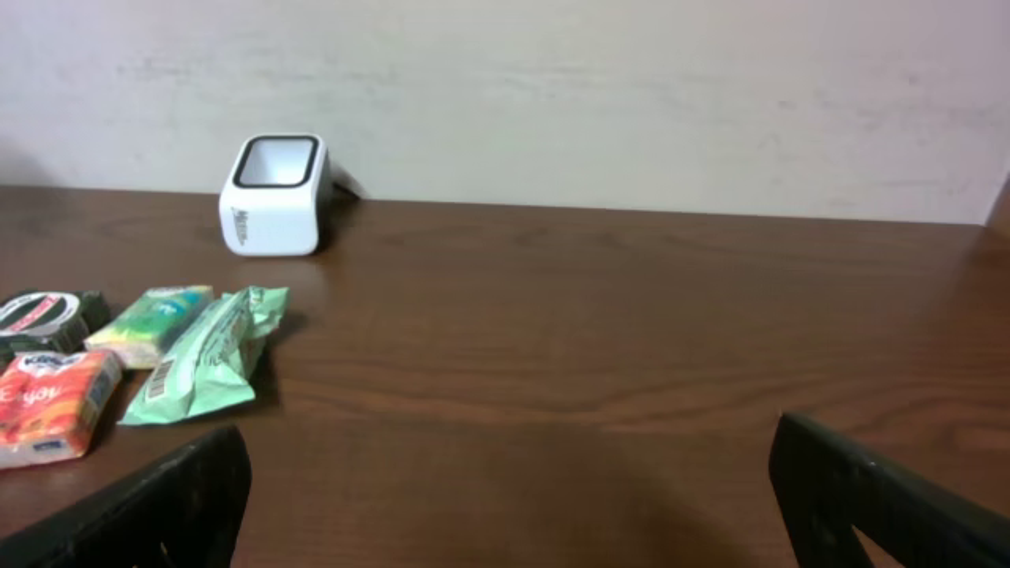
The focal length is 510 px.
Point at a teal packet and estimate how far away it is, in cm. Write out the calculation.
Pixel: (198, 381)
Edges: (176, 420), (275, 289)
Apparent size = sqrt((275 - 176)**2 + (420 - 289)**2) = 164 px
Physical size ~ 10.4 cm
Depth = focal length * physical size / apparent size = 510 * 10.4 / 164 = 32.3 cm
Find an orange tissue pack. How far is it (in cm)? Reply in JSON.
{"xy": [57, 385], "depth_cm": 29.6}
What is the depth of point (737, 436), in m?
0.314
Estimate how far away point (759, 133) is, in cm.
56.2
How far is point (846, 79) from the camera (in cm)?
53.1
